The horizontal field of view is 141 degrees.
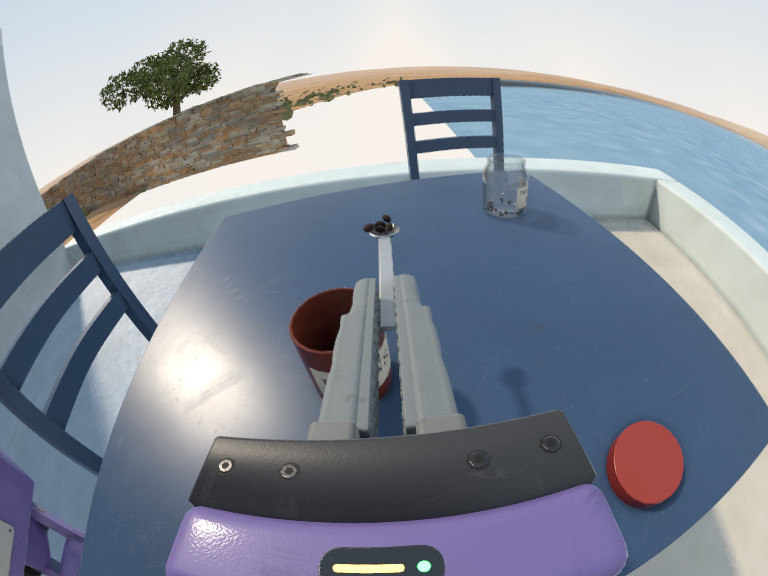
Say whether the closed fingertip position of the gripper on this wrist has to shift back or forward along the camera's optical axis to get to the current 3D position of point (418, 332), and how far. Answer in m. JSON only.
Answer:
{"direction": "back", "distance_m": 0.057}

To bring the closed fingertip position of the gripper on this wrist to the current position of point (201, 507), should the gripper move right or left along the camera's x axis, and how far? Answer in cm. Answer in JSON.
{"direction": "left", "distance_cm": 3.8}

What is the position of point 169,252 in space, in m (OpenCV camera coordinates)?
(-1.894, -0.314, 2.296)

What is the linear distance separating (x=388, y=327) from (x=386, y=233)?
11.0cm

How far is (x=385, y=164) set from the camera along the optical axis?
205.4 centimetres

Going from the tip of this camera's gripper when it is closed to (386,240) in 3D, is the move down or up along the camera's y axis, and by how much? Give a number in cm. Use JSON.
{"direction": "up", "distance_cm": 3.6}

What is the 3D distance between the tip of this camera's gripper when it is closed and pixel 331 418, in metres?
0.097

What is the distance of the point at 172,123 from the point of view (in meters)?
5.047

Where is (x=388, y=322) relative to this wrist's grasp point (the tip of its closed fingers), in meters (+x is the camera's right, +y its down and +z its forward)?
(0.001, 0.016, -0.015)

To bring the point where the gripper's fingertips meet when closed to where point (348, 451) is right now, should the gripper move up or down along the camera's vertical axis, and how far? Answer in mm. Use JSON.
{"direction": "down", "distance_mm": 32}

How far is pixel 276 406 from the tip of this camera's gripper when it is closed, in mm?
161

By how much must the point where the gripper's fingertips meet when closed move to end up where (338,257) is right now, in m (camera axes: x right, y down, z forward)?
(-0.064, -0.043, 0.257)

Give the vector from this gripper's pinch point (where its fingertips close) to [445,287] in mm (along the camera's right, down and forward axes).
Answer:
(68, -2, 180)

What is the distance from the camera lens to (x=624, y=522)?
0.411 ft

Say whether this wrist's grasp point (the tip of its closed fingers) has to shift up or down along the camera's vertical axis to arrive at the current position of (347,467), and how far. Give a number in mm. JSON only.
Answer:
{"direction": "down", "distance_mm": 33}

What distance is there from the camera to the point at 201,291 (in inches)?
15.95

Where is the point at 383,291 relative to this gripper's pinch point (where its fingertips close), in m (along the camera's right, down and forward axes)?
(-0.002, 0.000, 0.006)

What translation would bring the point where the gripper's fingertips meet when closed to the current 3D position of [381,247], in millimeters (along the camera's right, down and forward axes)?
(-3, -30, 47)
